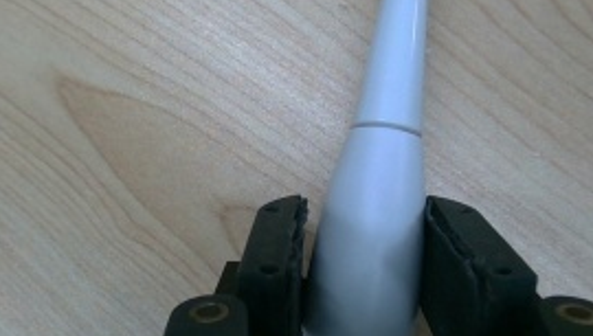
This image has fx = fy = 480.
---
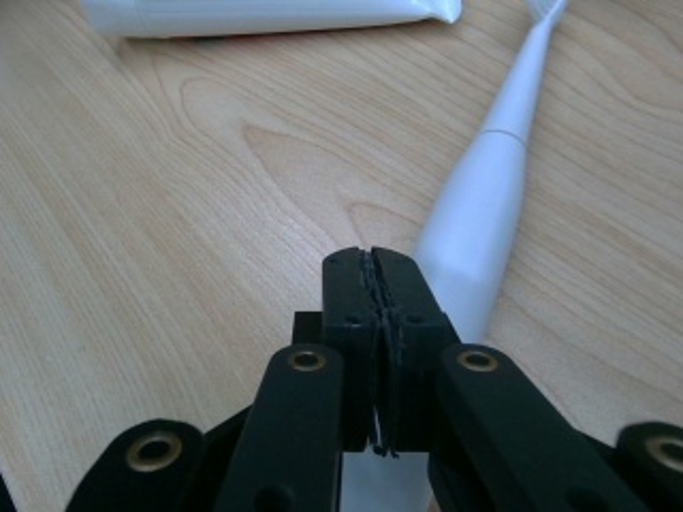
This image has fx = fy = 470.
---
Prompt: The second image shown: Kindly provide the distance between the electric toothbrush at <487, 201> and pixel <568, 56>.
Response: 3.1 inches

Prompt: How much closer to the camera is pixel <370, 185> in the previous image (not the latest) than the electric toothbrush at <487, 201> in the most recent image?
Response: 1.9 inches

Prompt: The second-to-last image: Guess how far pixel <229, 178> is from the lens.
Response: 4.7 inches

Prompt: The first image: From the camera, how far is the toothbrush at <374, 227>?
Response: 3.3 inches

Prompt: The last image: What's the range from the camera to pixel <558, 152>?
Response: 6.0 inches

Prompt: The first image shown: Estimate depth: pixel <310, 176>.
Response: 4.7 inches

